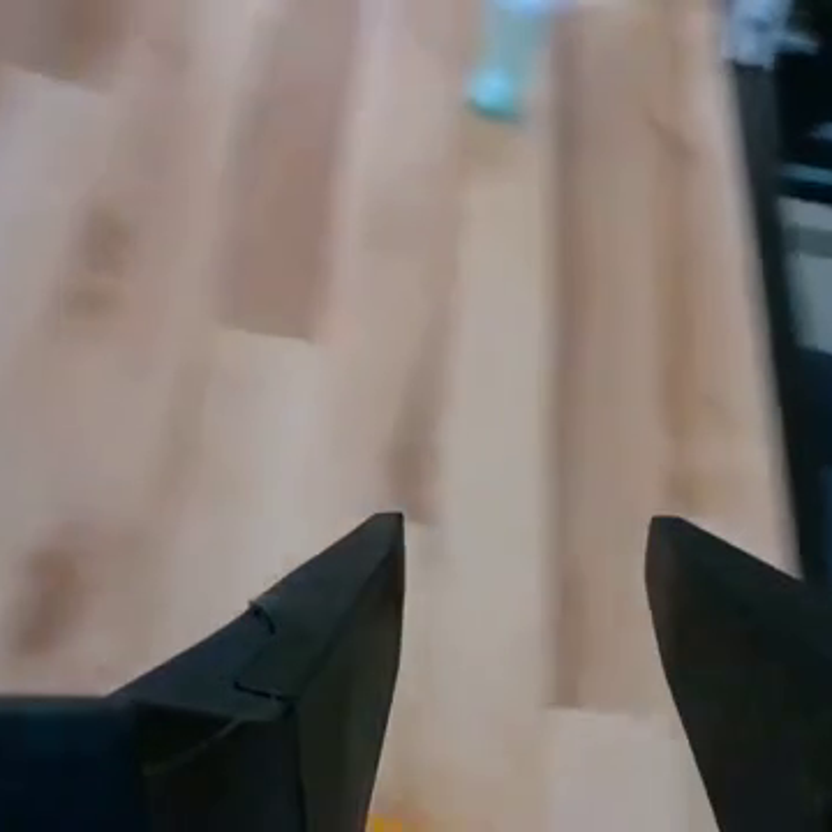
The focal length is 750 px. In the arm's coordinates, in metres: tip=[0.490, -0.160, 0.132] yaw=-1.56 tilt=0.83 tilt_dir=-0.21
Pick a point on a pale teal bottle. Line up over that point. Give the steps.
Pale teal bottle: at (516, 35)
Going straight down, the gripper lands at: (403, 679)
Offset right in the image ~ 0.029 m
Offset up in the image ~ 0.235 m
Image right, in the arm's axes = (cos(yaw), sin(yaw)) = (cos(-1.56), sin(-1.56)) = (0.011, -1.000)
Image up, in the arm's axes = (-sin(yaw), cos(yaw)) = (1.000, 0.011)
Move = offset right * image right + offset up * image up = 0.029 * (0.011, -1.000) + 0.235 * (1.000, 0.011) = (0.235, -0.026) m
New position = tip + move = (0.490, -0.160) + (0.235, -0.026) = (0.725, -0.186) m
Length of the move = sqrt(0.235**2 + (-0.026)**2) = 0.236 m
Lined up to begin with (within 0.02 m)? 0.236 >= 0.02, so no
